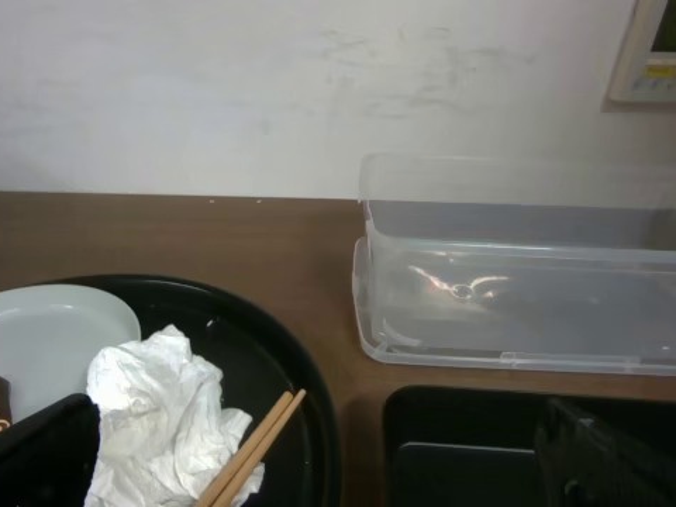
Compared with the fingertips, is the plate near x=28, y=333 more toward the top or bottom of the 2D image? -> top
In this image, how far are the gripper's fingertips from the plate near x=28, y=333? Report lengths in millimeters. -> 351 mm
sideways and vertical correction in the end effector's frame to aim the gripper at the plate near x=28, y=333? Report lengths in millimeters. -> 228 mm left and 137 mm down
